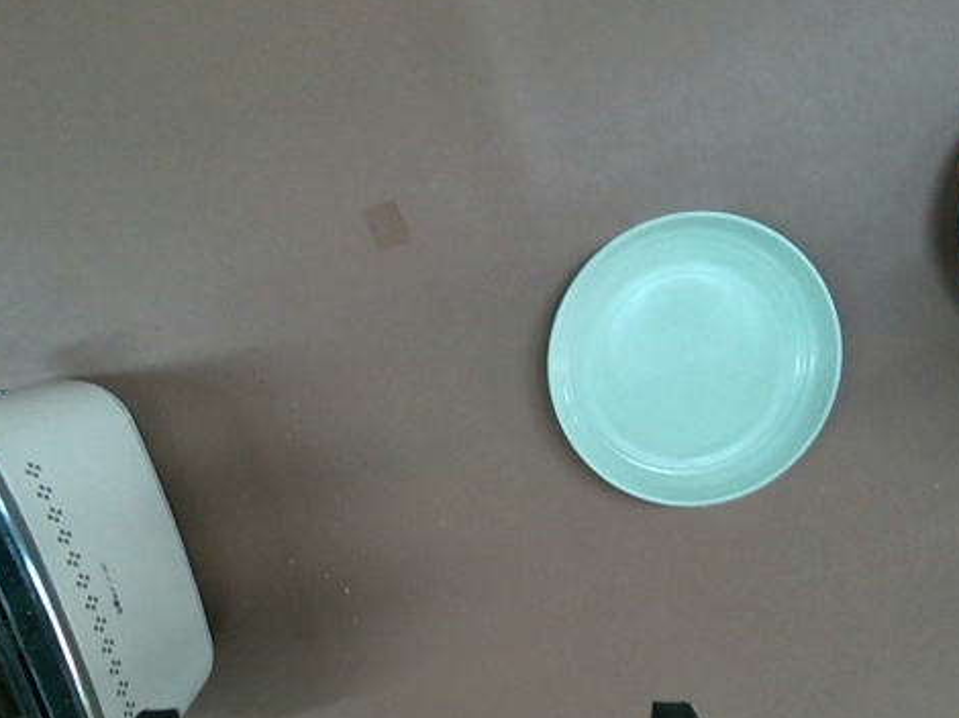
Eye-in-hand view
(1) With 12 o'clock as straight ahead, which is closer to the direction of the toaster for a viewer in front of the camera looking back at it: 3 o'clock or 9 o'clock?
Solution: 3 o'clock
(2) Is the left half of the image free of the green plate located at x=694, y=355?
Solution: Yes
